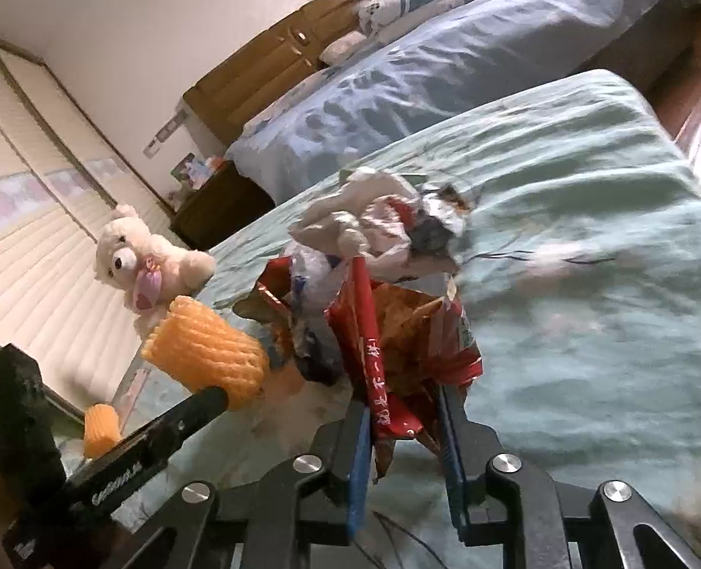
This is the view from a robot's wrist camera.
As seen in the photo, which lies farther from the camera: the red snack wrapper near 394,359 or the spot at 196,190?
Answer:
spot at 196,190
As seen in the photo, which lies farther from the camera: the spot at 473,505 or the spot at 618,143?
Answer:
spot at 618,143
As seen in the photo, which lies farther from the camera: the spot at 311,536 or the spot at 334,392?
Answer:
spot at 334,392
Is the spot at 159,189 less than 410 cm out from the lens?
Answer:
Yes
